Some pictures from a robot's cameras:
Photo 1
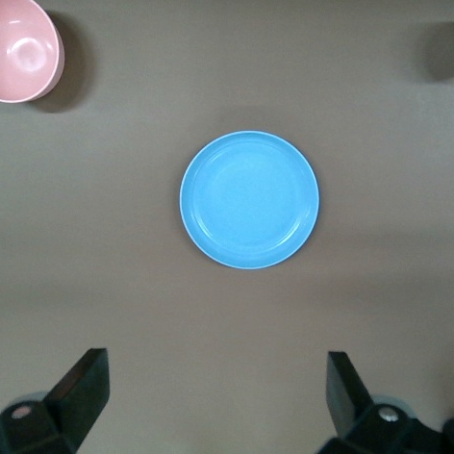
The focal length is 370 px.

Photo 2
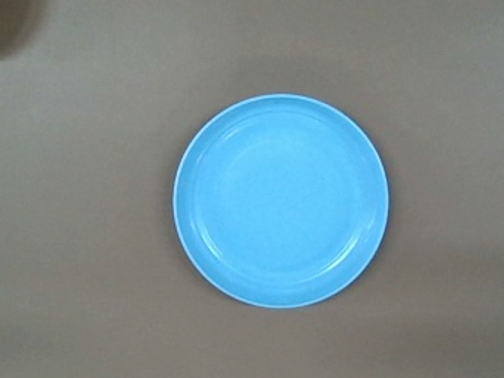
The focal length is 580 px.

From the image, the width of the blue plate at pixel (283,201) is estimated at 0.201 m.
